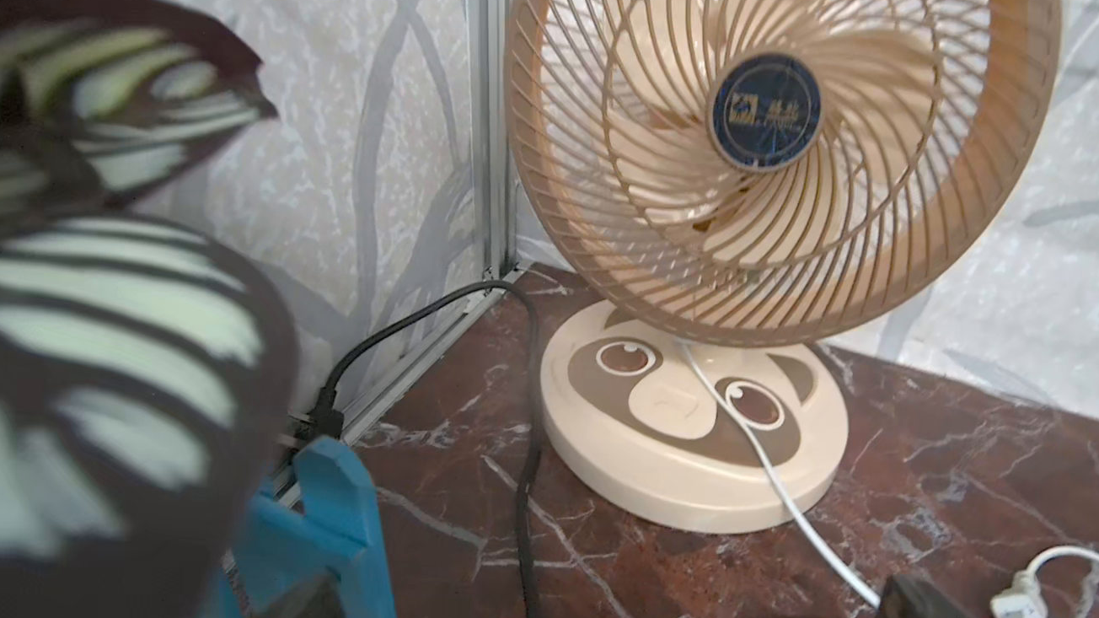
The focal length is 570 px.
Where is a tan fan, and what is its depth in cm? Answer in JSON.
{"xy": [787, 8], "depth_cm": 23.0}
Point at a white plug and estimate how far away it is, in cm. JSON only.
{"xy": [1017, 604], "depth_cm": 28.3}
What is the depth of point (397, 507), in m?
0.321
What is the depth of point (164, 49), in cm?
10.0
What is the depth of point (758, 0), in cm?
22.7
